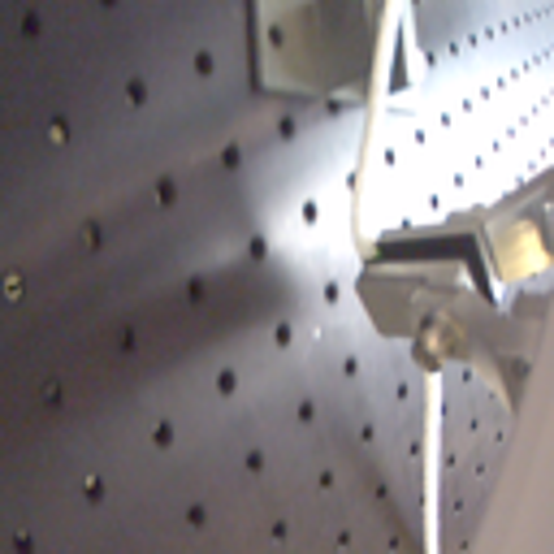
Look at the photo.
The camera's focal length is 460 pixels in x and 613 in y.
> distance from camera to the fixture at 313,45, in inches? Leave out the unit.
6.3
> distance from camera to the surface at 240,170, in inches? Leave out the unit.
5.8
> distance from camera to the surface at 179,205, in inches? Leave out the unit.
5.3
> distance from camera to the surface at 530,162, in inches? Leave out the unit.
11.0
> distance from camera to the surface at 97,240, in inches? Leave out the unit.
4.9
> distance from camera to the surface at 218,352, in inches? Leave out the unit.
5.6
